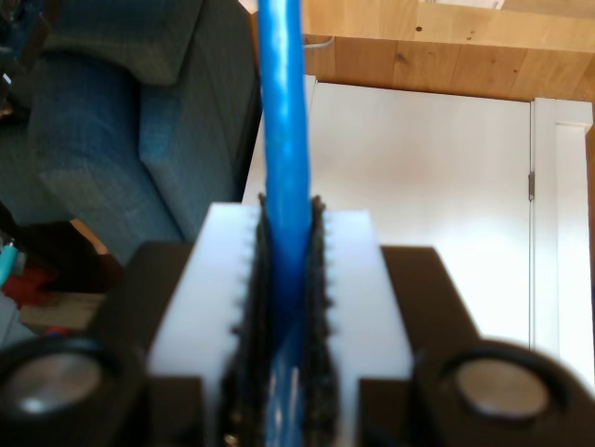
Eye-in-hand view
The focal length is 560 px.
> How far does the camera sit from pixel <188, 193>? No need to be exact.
127 centimeters
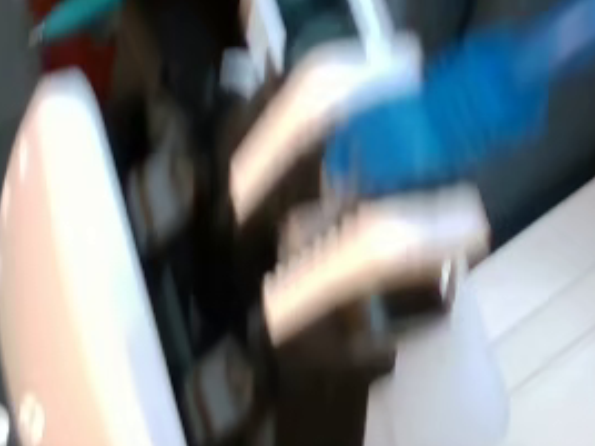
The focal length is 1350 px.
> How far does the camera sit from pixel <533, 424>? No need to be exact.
166 centimeters
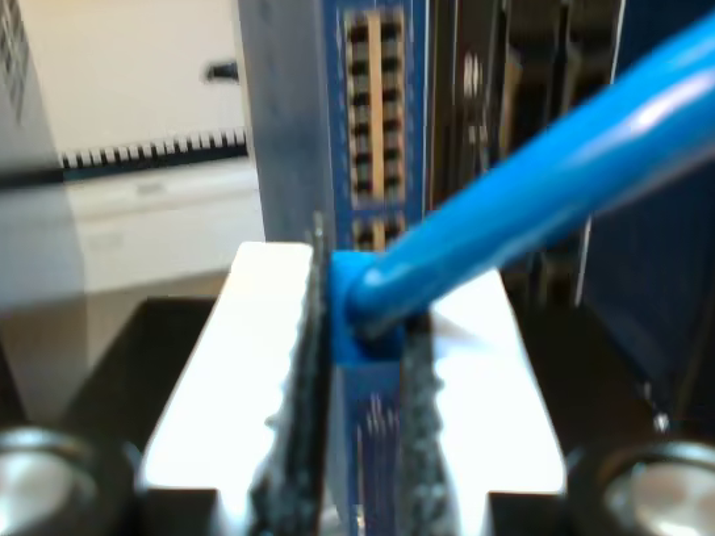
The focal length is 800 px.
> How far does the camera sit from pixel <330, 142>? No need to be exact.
34 centimeters
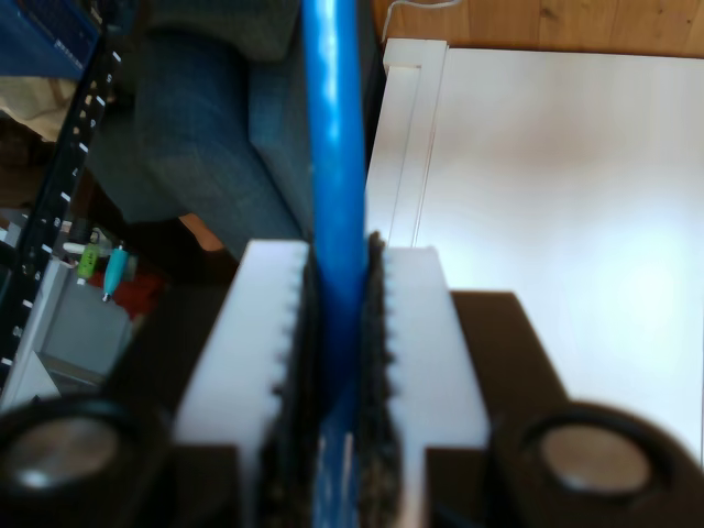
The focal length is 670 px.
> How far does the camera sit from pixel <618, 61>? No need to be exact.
189 centimeters
